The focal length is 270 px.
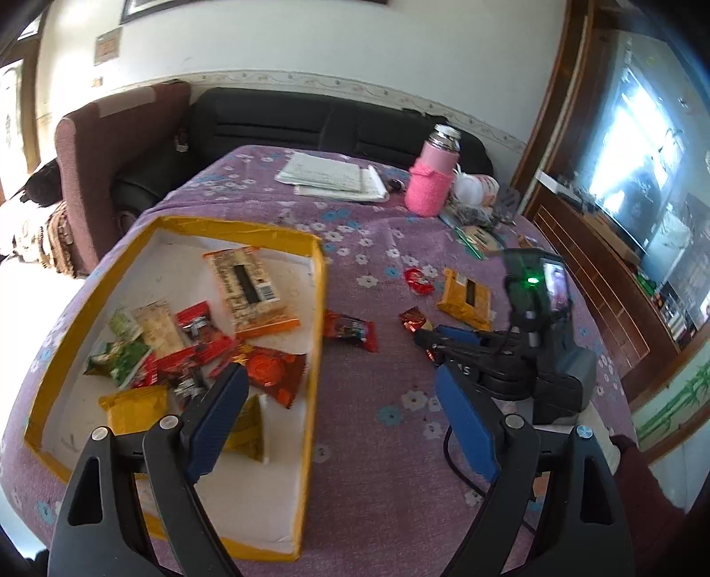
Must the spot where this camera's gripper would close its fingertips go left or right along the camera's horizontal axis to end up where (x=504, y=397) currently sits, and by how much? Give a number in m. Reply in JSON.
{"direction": "right", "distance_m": 0.102}

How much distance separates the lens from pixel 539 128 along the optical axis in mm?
1120

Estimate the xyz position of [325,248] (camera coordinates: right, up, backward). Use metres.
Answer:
(-0.023, 0.059, -0.374)

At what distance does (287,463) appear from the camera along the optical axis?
171mm

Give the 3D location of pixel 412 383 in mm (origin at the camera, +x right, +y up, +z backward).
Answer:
(68, -90, -249)

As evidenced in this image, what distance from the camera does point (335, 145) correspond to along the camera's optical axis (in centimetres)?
131.0

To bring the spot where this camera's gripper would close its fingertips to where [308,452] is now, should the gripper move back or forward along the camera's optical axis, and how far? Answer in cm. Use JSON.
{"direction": "forward", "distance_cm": 2.1}

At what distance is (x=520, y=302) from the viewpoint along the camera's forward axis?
5.64 inches

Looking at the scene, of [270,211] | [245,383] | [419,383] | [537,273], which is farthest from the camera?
[270,211]

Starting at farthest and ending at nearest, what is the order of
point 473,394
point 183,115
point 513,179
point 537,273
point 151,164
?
point 513,179 > point 183,115 > point 151,164 > point 537,273 > point 473,394

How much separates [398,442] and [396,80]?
5.854 feet

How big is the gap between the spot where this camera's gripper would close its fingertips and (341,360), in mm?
127

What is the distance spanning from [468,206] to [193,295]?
53.2 centimetres

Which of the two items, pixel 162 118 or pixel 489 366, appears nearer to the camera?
pixel 489 366

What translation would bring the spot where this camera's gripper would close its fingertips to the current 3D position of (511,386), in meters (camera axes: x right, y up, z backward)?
(0.103, -0.023, -0.005)

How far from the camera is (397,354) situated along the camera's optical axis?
0.271 m

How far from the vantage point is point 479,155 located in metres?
1.352

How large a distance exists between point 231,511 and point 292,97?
64.93 inches

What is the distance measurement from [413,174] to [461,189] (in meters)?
0.213

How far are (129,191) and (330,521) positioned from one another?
4.536ft

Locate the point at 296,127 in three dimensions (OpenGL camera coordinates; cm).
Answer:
(-24.5, 88.2, -127.4)

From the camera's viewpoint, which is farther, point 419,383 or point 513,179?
point 513,179

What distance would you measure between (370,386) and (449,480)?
117mm

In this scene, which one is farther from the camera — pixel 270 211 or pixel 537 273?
pixel 270 211

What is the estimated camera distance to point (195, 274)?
11.07 inches

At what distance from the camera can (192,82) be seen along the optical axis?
1.191m

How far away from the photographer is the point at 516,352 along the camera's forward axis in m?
0.144
